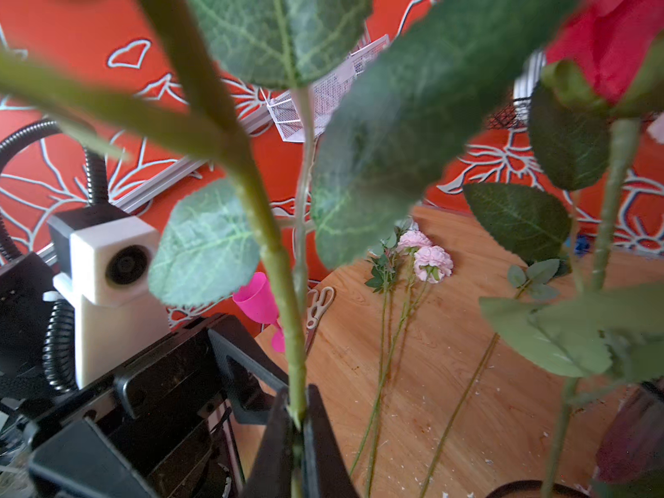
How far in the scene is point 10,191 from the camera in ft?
1.390

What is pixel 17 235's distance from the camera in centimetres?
44.4

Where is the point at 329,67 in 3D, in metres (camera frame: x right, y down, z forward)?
(-0.001, -0.037, 0.060)

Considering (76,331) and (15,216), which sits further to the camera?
(15,216)

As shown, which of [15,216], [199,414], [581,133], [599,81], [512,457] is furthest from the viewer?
[15,216]

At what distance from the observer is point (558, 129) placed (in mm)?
127

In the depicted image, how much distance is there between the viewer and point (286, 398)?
0.285 ft

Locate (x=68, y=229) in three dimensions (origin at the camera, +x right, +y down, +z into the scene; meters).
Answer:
(-0.123, -0.009, 0.116)

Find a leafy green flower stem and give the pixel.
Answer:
(279, 267)

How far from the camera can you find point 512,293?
1.806ft

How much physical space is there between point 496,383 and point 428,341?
0.377 feet

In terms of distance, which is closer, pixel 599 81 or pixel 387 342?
pixel 599 81

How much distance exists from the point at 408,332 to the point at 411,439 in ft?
0.584

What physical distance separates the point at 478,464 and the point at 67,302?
0.469 meters

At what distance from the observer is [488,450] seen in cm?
39.2

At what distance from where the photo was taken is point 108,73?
0.453 m

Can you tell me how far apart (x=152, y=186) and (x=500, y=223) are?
1.995 ft

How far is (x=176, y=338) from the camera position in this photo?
0.162 metres
